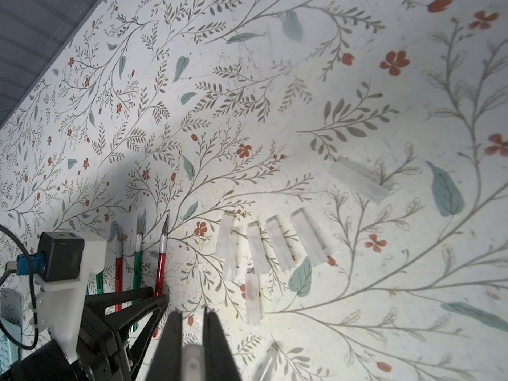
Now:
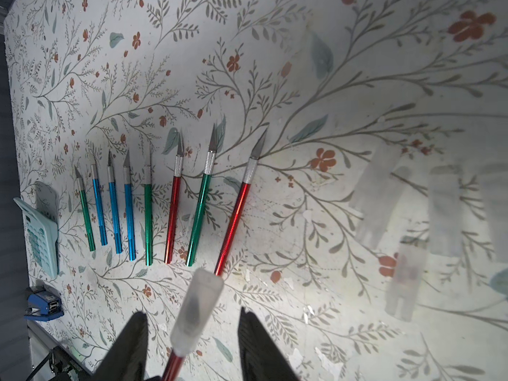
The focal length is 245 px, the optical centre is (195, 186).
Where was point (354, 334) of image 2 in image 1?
[241, 349]
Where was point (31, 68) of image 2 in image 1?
[3, 187]
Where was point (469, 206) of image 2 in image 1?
[267, 242]
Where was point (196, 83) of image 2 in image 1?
[125, 189]
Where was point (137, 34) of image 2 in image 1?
[86, 159]
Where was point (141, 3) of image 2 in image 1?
[87, 140]
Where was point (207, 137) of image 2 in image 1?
[135, 225]
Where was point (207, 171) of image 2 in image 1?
[137, 249]
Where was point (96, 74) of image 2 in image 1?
[57, 188]
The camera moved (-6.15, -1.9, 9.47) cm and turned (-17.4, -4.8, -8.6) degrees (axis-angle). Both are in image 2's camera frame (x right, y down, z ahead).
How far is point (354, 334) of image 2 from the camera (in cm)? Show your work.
In image 1: (241, 349)
Lens distortion: small, but non-square pixels can throw off triangulation
Depth: about 16.7 cm
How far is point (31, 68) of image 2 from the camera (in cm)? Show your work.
In image 1: (3, 187)
Lens distortion: small, but non-square pixels can throw off triangulation
Depth: about 50.7 cm
